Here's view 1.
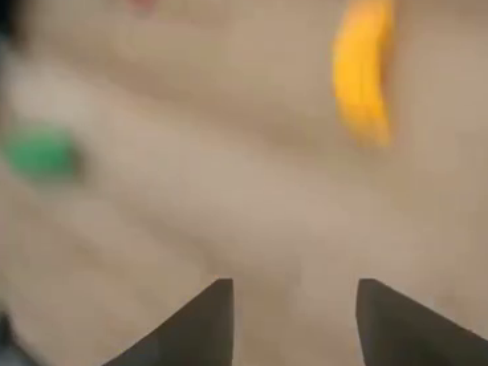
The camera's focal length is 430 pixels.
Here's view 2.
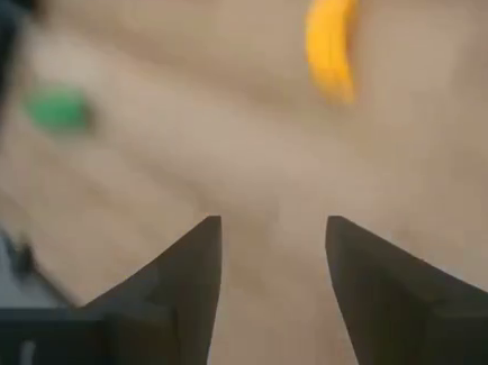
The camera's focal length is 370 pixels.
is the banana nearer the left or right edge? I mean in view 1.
right
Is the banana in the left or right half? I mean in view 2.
right
